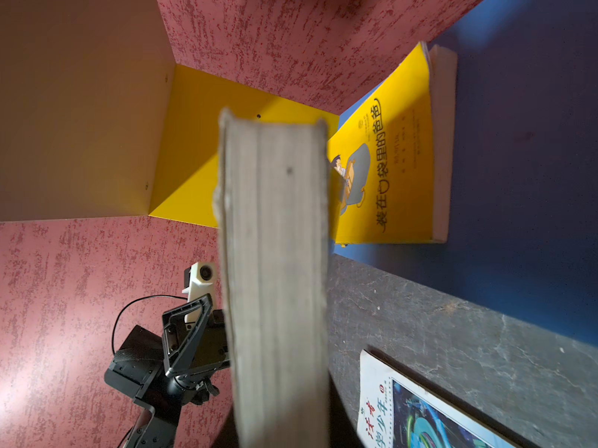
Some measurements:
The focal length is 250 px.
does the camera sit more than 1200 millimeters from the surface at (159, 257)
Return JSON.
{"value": false}
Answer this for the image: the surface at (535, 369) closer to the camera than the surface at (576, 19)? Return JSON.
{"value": false}
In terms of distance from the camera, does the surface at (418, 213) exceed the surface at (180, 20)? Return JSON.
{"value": false}
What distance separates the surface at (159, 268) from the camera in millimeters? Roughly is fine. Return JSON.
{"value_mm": 623}
